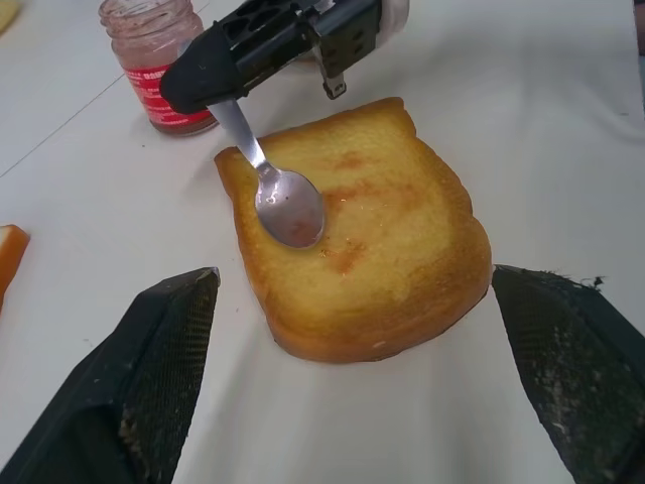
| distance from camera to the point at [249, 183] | 20.3 centimeters |
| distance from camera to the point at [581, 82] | 25.3 centimeters |
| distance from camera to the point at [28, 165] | 28.4 centimeters |
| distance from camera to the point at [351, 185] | 19.0 centimeters |
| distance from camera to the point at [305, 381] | 16.0 centimeters |
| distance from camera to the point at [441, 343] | 16.2 centimeters |
